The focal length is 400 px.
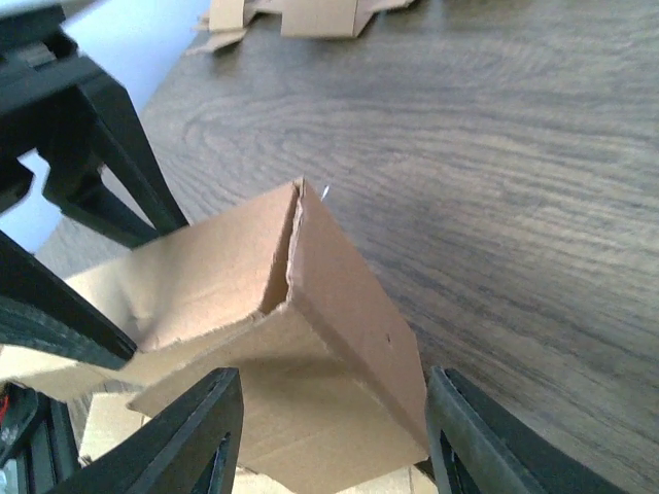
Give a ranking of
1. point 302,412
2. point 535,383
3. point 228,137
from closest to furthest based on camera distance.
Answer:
point 302,412 → point 535,383 → point 228,137

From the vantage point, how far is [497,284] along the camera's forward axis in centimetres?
17.4

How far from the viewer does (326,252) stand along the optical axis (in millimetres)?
121

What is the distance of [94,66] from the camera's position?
14.6 centimetres

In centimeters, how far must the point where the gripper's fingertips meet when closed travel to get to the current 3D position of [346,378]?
1.3

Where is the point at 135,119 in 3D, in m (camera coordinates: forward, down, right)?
(0.153, -0.049, -0.074)

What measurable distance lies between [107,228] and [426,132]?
7.11 inches

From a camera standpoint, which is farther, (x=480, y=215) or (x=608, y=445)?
(x=480, y=215)

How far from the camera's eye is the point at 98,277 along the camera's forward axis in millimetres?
178

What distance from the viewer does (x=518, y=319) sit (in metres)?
0.162

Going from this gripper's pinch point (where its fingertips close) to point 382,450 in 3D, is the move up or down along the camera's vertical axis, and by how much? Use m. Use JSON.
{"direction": "down", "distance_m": 0.033}

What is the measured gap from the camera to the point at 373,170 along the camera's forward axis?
25.4 cm

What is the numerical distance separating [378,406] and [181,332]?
0.063 m

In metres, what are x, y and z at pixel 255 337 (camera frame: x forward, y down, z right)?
(0.098, 0.022, -0.018)

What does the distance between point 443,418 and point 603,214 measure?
0.128m

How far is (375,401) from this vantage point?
114 mm

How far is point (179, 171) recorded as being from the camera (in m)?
0.435

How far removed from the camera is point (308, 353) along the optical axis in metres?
0.101

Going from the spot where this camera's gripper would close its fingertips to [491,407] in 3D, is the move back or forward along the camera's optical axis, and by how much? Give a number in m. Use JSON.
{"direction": "back", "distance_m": 0.025}

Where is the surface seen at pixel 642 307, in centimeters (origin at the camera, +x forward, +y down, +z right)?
(14.0, 2.1, 11.1)

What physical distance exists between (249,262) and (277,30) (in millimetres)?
426

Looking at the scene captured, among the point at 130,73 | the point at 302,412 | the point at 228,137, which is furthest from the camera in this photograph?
the point at 130,73

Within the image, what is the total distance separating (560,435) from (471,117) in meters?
0.165

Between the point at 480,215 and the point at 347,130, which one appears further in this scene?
the point at 347,130

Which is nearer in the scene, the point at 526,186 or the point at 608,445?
the point at 608,445

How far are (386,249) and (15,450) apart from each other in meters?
0.373

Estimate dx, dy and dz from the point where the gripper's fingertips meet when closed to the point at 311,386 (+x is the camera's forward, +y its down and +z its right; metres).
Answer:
(0.016, 0.004, -0.006)
